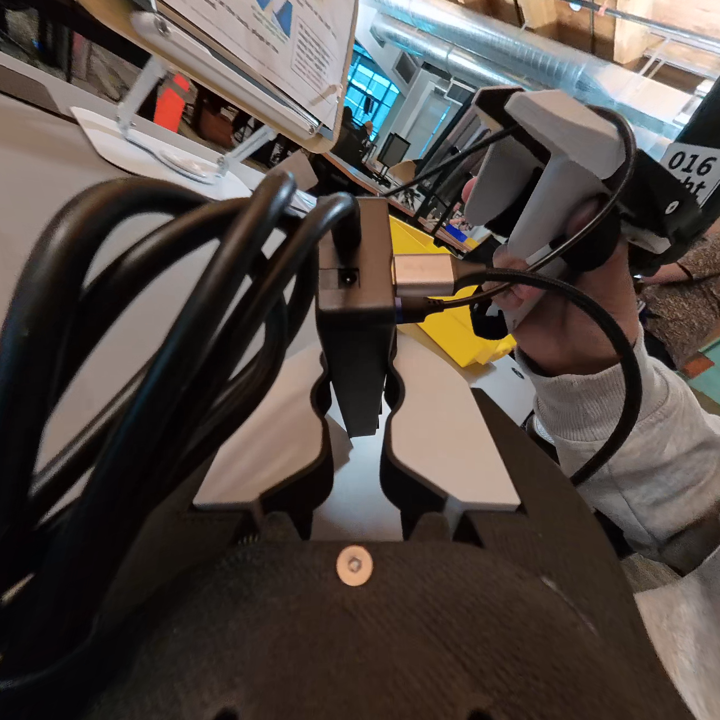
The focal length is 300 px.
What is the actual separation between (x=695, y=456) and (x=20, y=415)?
14.38 inches

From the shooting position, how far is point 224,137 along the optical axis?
370.7 cm

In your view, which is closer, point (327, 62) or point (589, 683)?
point (589, 683)

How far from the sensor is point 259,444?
7.6 cm

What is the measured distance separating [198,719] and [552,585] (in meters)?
0.054

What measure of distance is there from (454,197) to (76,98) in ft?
4.719

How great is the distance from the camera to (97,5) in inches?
9.81

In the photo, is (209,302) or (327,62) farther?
(327,62)

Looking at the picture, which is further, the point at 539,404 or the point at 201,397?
the point at 539,404

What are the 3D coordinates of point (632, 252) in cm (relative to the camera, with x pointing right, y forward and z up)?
(17.9, 19.9, 7.1)

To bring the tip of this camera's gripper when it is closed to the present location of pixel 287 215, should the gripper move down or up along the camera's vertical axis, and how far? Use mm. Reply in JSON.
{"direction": "up", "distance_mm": 20}

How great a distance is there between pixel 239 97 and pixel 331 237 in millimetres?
401

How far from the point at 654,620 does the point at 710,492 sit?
110 millimetres

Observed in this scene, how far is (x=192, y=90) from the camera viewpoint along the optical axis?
3898mm

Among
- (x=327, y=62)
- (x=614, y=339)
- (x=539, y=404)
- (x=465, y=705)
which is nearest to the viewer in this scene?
(x=465, y=705)

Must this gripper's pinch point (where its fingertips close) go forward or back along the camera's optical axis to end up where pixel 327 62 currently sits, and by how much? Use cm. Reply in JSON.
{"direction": "forward", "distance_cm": 27.1}

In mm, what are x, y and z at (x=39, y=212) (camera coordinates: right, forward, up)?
(-236, 223, 109)

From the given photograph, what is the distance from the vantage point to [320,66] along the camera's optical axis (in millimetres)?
411

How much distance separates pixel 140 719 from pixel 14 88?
0.591 m

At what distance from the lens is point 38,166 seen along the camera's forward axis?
0.262m

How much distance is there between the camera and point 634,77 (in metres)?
3.356

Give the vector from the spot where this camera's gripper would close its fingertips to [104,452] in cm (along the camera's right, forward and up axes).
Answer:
(-3.6, -10.1, -2.2)

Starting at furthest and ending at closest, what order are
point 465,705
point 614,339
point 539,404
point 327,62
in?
1. point 327,62
2. point 539,404
3. point 614,339
4. point 465,705

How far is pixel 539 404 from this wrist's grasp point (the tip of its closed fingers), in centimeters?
19.7

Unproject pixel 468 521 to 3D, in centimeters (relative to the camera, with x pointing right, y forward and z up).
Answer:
(2.2, 6.2, -3.3)

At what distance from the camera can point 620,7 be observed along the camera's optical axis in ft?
9.759

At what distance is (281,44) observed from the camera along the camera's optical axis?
1.179 ft
